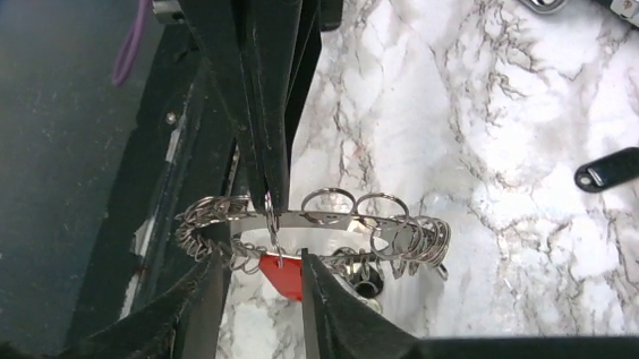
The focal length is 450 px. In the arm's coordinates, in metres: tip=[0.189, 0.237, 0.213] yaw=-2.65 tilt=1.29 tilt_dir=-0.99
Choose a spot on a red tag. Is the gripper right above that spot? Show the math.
Red tag: pixel (284, 278)
Spot straight below the gripper: (298, 293)
Gap right in the image ≈ -0.005 m
Gap up in the image ≈ 0.007 m
Image right, in the arm's axes = (cos(yaw), sin(yaw)) = (cos(-2.65), sin(-2.65)) = (-0.882, -0.472)
Image up, in the arm's axes = (-sin(yaw), cos(yaw)) = (0.472, -0.882)
Move = gap right · image right + gap up · image up = -0.005 · (-0.882, -0.472) + 0.007 · (0.472, -0.882) = (0.008, -0.004) m
Goal = tip + move = (0.189, 0.237) + (0.008, -0.004) = (0.197, 0.233) m
Length of the move = √(0.008² + (-0.004)²) = 0.009 m
Lined up (within 0.02 m)? 0.009 < 0.02, so yes
